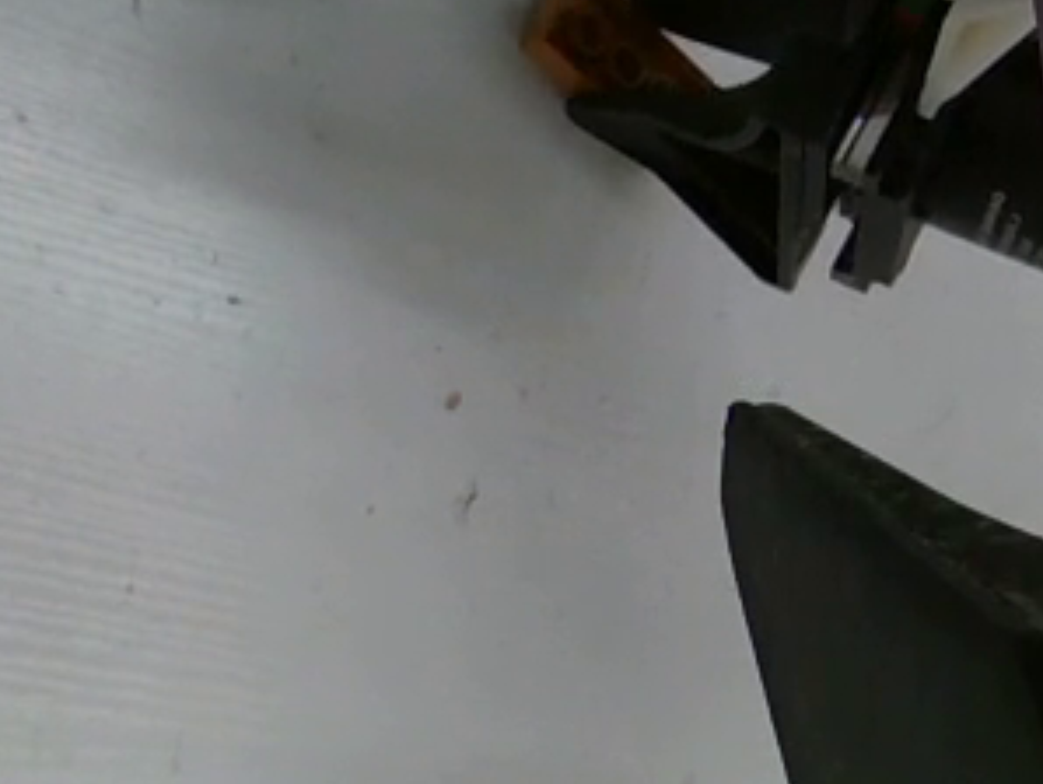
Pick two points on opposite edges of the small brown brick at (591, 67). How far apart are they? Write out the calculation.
Physical span ≈ 3.3 cm
Edges: (563, 96), (642, 17)
Span in pixels = √((642 - 563)² + (96 - 17)²) = 112 px
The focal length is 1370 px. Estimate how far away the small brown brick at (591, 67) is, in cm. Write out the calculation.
Distance from the camera = focal length · physical span / span in pixels = 1370 · 3.3 / 112 = 40.4 cm
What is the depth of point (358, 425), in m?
0.348
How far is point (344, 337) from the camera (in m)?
0.348
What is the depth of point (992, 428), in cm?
50.0
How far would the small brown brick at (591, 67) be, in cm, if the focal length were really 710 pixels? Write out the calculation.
Distance from the camera = focal length · physical span / span in pixels = 710 · 3.3 / 112 = 20.9 cm
